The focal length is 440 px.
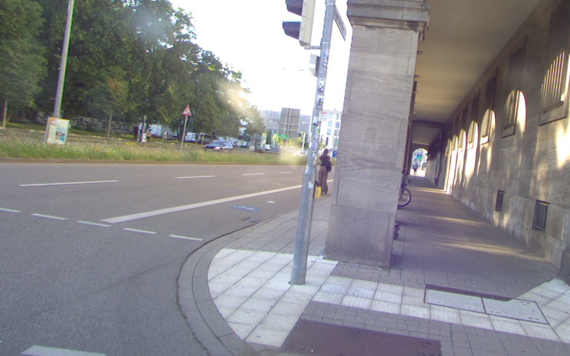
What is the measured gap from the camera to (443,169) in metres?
31.9

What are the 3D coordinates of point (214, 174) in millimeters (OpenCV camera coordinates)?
(-2898, -139, 18961)

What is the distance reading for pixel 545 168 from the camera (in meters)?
7.58

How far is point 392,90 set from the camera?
18.8 ft

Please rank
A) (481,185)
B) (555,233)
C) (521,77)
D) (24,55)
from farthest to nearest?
(24,55)
(481,185)
(521,77)
(555,233)

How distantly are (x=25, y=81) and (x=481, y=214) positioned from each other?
31.1m

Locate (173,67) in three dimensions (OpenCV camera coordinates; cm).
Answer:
(-1435, -1390, 5910)

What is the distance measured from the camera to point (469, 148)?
17.9m

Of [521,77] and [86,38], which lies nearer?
[521,77]

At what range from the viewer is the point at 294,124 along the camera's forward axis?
142ft

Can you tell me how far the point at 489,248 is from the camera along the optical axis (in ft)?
25.1

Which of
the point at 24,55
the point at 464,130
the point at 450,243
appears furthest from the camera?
the point at 24,55

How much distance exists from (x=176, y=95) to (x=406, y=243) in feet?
157

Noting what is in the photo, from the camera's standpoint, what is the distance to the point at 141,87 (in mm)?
48869

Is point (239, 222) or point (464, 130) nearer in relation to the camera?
point (239, 222)

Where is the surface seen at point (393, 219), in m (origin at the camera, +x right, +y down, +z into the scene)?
(1.45, 0.54, 5.73)

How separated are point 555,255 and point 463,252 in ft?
4.67

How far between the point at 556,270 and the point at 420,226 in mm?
3787

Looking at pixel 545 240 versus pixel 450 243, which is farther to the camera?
pixel 450 243

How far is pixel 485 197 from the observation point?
42.8ft

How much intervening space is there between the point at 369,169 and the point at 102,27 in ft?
151

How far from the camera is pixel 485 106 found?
14.6m

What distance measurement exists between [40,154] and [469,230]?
1255cm
